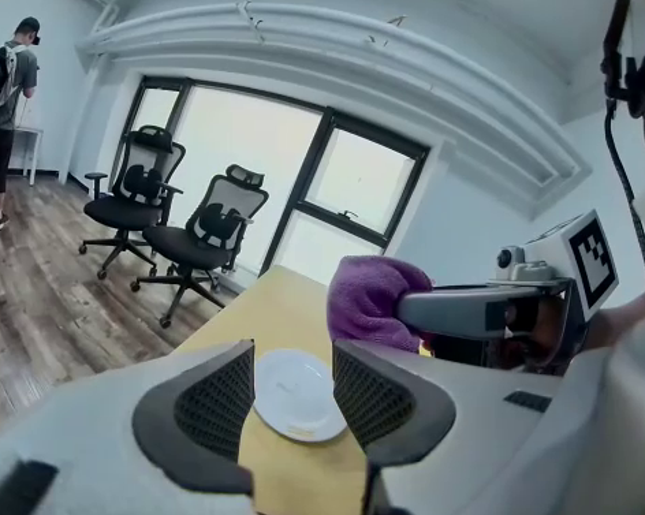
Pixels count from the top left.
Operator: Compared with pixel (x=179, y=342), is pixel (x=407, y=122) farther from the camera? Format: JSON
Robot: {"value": true}
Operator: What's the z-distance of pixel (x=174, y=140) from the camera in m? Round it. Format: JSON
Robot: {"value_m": 1.8}
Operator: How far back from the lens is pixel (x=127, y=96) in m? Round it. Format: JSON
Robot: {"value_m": 1.5}
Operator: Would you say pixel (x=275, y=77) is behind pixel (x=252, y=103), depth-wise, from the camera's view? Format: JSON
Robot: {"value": false}
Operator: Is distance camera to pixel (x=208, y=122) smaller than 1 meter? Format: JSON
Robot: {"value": false}
